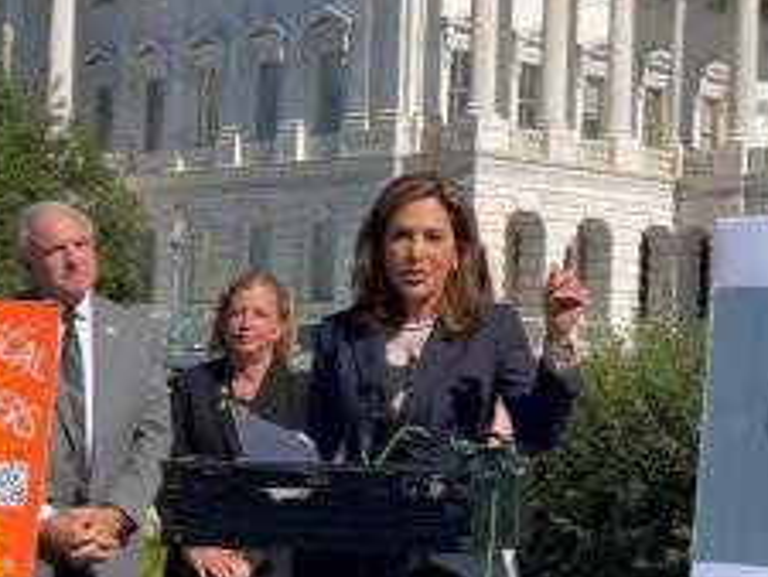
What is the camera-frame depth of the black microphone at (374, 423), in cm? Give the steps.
Edge pixels: (385, 381), (375, 461)
Actual span parallel to the image plane ≈ 23.2 cm
Span in the image = sqrt((385 - 375)^2 + (461 - 381)^2) = 81 px
Focal length ≈ 1970 px
Depth = focal length * actual span / span in the image = 1970 * 23.2 / 81 = 564.2 cm
